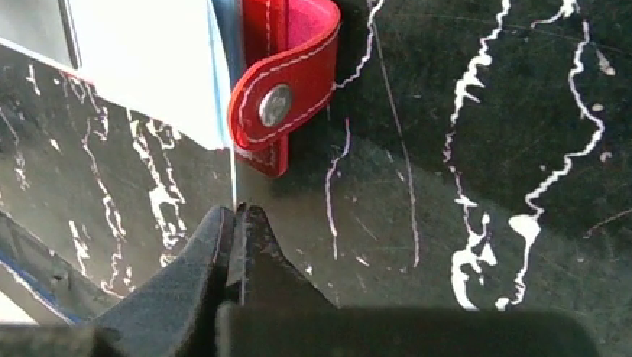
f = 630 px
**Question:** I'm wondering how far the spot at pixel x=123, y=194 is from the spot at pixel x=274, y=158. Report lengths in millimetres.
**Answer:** around 109 millimetres

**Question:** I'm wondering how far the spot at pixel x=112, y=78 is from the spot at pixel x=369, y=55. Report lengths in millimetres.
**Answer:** around 99 millimetres

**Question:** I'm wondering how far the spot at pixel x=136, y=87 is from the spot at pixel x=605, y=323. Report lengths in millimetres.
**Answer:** around 149 millimetres

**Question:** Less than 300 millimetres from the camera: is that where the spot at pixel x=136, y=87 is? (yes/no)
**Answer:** yes

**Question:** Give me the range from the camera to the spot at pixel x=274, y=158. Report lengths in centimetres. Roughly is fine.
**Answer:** around 19 centimetres

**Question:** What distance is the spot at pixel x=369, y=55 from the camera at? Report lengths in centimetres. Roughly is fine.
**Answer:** around 15 centimetres

